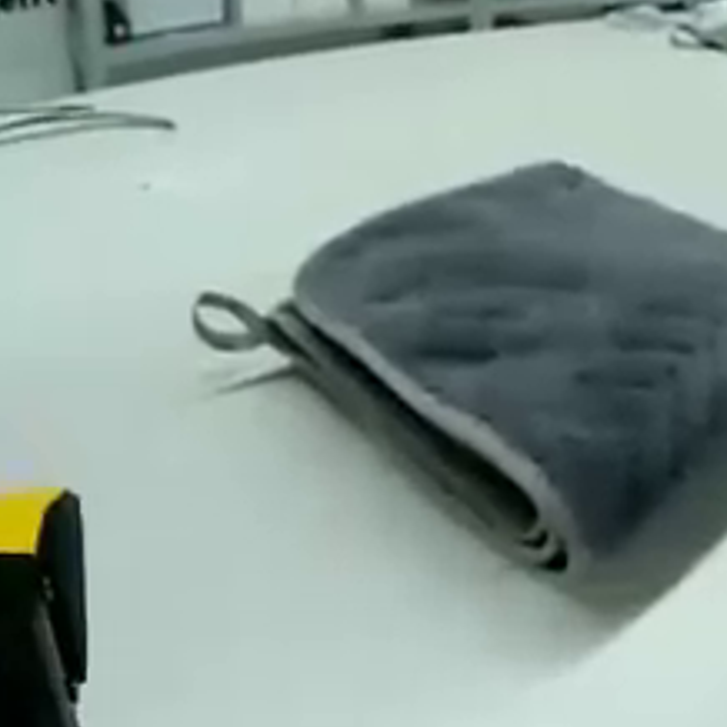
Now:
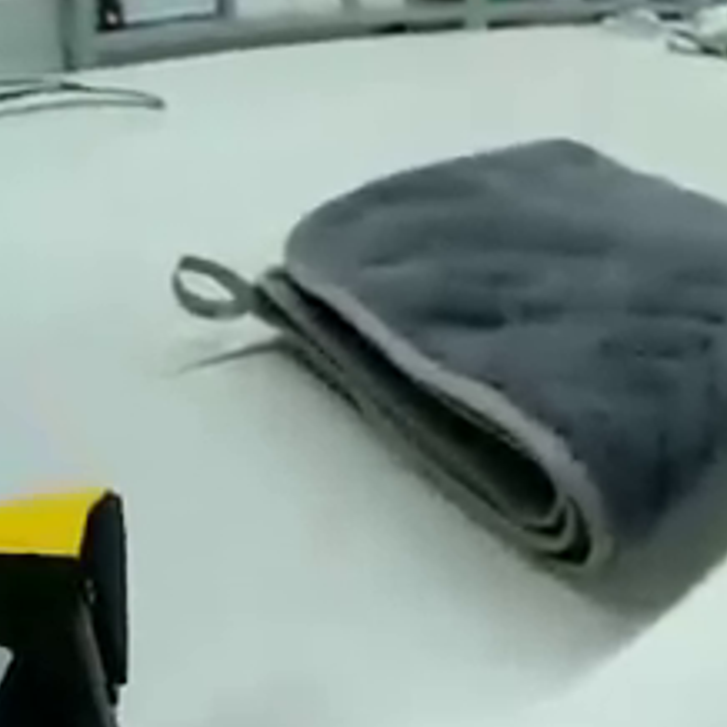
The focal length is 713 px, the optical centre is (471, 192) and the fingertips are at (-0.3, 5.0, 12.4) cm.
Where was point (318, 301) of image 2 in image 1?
[326, 337]
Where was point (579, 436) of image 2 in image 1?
[555, 462]
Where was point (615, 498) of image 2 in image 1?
[587, 516]
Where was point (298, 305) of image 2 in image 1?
[308, 338]
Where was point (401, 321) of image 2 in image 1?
[400, 356]
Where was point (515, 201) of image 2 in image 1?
[506, 233]
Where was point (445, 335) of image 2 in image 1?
[439, 368]
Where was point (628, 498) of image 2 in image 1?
[600, 515]
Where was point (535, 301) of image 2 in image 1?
[521, 335]
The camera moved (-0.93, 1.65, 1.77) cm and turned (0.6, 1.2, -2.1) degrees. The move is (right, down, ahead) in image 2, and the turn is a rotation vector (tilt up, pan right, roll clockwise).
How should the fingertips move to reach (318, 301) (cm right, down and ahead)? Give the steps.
Same point in image 1: (326, 337)
Lens distortion: small
Corrected for the turn = (326, 337) rotated by (-0.6, -1.2, 2.1) degrees = (305, 340)
Parallax in y = 340 - 301 = 39 px
Pixels from centre = 340 - 192 = 148 px
Depth = (focal length * move down - pixels from centre * move ahead) / parallax = (713 * 1.65 - 148 * 1.77) / 39 = (1176.45 - 261.96) / 39 = 914.49 / 39 = 23.4 cm
Right of the camera ~ -5.2 cm
Down from the camera ~ 3.7 cm
From the fingertips = (right, down, depth) - fingertips = (-5.2, 3.7, 23.4) - (-0.3, 5.0, 12.4) = (-4.9, -1.3, 11.0) cm
Between the fingers? no
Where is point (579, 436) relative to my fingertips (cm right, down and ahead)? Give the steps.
Same point in image 1: (555, 462)
Lens distortion: noticeable, but triangulation still works here
Corrected for the turn = (555, 462) rotated by (-0.6, -1.2, 2.1) degrees = (530, 473)
Parallax in x = 530 - 579 = -49 px
Pixels from centre = 530 - 471 = 59 px
Depth = (focal length * move right - pixels from centre * move ahead) / parallax = (713 * (-0.93) - 59 * 1.77) / (-49) = (-663.09 - 104.43) / (-49) = -767.52 / (-49) = 15.7 cm
Right of the camera ~ 2.5 cm
Down from the camera ~ 5.7 cm
From the fingertips = (right, down, depth) - fingertips = (2.5, 5.7, 15.7) - (-0.3, 5.0, 12.4) = (2.8, 0.7, 3.3) cm
Between the fingers? no
